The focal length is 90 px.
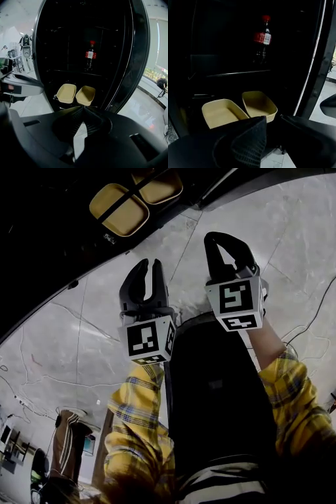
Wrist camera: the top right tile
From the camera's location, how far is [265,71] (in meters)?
0.215

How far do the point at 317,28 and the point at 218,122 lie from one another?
1.333ft

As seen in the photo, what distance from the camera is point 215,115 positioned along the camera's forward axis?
0.313 meters

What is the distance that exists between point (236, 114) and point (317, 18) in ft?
1.299

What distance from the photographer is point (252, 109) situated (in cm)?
36.0

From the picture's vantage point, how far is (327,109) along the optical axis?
0.130m

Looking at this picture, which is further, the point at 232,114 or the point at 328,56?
the point at 232,114

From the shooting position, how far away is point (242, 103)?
0.351m

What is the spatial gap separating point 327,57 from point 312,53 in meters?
0.047

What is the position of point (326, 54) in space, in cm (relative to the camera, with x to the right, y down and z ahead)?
(20.2, -7.7, 19.3)

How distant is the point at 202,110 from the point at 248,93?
0.638 feet

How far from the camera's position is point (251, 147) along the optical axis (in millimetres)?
81

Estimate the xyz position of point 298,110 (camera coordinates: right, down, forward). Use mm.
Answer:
(161, 102, 304)

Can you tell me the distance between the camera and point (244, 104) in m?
0.335

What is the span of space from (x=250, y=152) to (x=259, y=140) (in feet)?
0.054

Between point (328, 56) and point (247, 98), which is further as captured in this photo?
point (247, 98)

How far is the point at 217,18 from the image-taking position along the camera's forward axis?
28.7 centimetres

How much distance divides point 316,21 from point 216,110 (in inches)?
16.75

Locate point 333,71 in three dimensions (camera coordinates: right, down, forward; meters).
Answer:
(1.495, -0.206, 1.299)

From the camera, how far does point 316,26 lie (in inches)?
7.24
